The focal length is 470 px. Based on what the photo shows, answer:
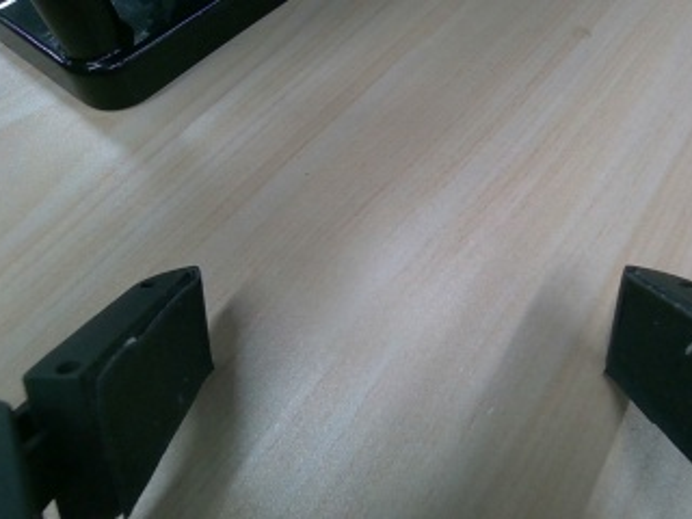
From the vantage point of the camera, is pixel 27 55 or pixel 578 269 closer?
pixel 578 269

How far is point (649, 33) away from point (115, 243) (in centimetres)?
17.4

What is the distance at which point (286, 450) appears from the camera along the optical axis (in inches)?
3.66

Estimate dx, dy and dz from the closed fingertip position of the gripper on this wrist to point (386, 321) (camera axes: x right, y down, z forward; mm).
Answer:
(-5, 6, -8)

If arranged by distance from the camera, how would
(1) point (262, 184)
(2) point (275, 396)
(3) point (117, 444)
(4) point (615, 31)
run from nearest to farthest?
(3) point (117, 444) → (2) point (275, 396) → (1) point (262, 184) → (4) point (615, 31)

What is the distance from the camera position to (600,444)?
0.301ft

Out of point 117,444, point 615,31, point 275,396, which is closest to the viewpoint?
point 117,444

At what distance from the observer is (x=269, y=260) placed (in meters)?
0.113

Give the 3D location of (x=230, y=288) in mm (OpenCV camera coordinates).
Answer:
(-27, 7, 110)

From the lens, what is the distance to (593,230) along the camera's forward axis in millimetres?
115

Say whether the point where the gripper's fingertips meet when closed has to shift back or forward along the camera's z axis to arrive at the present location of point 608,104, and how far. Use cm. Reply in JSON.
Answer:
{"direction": "forward", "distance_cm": 2.1}

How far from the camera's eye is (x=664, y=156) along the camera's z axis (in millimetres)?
125

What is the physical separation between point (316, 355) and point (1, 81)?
0.422 ft

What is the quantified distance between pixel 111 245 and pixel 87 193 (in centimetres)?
1.8

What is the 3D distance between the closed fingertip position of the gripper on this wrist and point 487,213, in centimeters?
3.0

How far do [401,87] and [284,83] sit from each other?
3.5cm

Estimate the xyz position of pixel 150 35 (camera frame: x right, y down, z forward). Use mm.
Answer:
(-54, -62, 131)

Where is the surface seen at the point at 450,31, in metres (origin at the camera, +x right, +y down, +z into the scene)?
(0.034, -0.074, 0.151)

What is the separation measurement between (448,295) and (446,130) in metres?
0.050

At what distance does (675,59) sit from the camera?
14.3 centimetres

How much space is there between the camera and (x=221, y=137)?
131 mm

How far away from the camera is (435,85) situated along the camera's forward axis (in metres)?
0.139

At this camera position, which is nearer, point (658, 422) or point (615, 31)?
point (658, 422)

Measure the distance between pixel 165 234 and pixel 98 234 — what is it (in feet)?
0.054

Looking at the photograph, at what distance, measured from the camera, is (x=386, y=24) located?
0.153m

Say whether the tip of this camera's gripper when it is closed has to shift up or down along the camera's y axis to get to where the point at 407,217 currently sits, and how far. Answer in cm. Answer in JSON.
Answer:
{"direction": "up", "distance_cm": 1.8}
